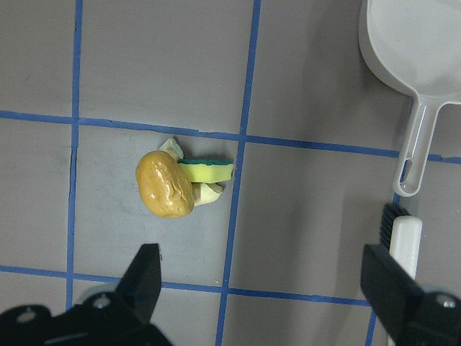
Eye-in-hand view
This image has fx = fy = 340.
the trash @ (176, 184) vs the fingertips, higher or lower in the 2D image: higher
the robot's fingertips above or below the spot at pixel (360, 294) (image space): above
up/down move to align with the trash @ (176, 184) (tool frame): down: 1.2in
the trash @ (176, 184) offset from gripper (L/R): left: 3.6in
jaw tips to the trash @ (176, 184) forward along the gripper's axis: 10.0in
